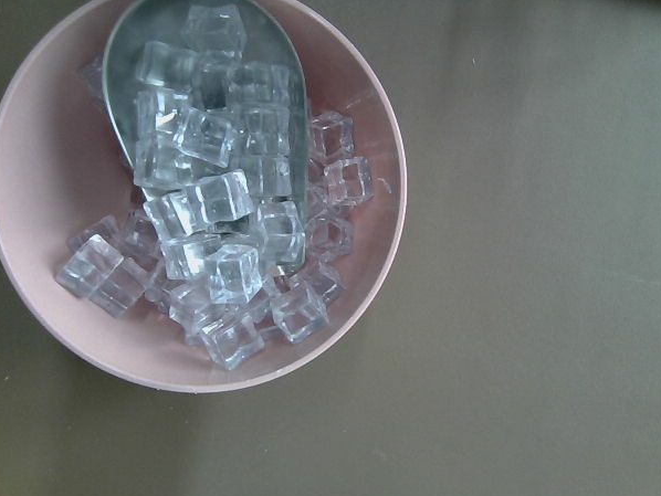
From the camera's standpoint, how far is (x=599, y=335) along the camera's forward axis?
35.5cm

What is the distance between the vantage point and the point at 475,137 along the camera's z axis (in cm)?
34.7

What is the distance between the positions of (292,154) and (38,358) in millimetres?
225

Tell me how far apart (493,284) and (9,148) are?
0.295 m

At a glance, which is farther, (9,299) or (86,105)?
(9,299)

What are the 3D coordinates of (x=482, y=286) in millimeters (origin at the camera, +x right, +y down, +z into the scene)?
(104, 27, 350)

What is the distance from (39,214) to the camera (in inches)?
10.57

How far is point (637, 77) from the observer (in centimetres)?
35.2

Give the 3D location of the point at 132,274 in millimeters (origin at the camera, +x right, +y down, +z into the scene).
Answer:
(-109, 15, 282)

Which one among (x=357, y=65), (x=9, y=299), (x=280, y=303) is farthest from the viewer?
(x=9, y=299)

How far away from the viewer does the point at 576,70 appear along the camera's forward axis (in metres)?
0.350

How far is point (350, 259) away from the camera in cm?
29.8

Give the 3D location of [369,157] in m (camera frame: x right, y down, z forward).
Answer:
(0.022, -0.051, 0.286)

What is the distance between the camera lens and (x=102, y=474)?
0.340 m

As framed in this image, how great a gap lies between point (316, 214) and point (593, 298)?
8.13 inches

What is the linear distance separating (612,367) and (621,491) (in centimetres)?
8.9

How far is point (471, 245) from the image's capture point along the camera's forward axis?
0.349 meters

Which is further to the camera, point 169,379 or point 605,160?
point 605,160

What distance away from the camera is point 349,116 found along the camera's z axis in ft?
0.947

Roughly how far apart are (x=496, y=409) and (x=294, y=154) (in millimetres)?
228

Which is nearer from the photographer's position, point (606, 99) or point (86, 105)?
point (86, 105)

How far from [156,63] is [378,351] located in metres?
0.222

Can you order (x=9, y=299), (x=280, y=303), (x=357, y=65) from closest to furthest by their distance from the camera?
(x=357, y=65) → (x=280, y=303) → (x=9, y=299)
